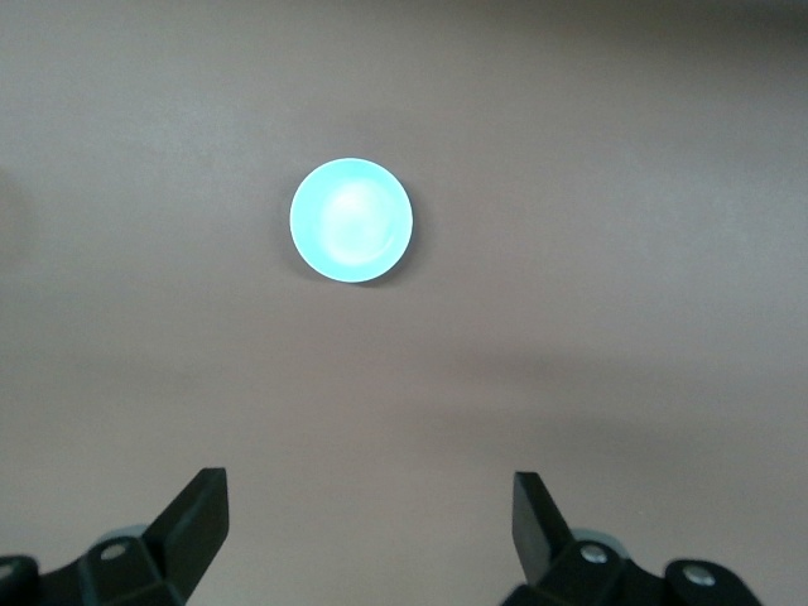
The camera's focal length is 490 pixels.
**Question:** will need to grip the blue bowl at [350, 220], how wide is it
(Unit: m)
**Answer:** Around 0.124 m

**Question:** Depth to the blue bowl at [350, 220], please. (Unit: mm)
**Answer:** Around 514 mm

